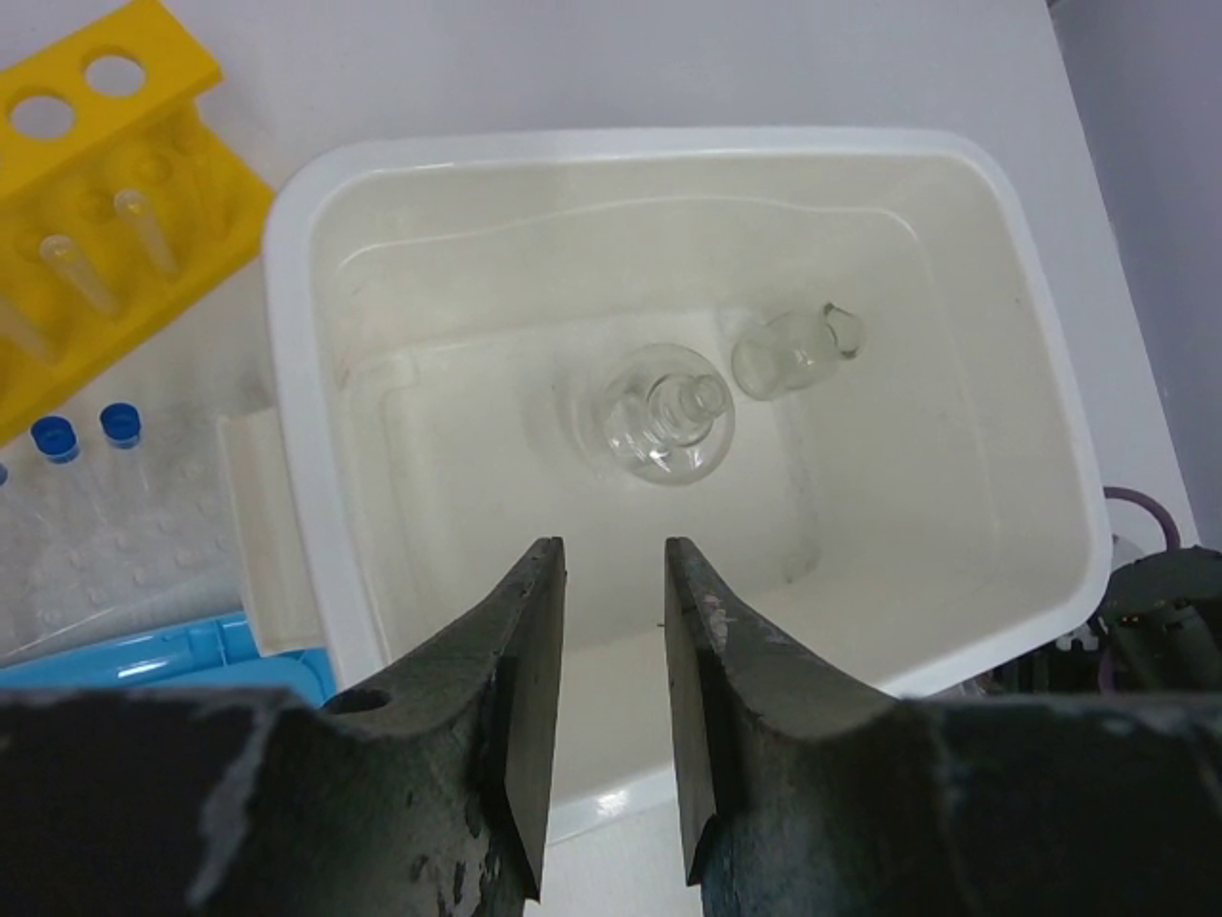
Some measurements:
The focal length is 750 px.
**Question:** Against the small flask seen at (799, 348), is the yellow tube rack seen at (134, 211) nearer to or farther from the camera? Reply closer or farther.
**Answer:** closer

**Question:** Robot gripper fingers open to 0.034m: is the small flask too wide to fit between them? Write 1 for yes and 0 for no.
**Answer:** 1

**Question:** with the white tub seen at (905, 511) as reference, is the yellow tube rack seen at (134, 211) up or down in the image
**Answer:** up

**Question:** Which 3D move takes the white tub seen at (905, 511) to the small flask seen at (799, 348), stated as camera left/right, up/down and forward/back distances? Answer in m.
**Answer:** left 0.061m / up 0.093m / forward 0.003m

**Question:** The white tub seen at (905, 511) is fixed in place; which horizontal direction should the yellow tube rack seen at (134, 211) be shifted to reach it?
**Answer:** right

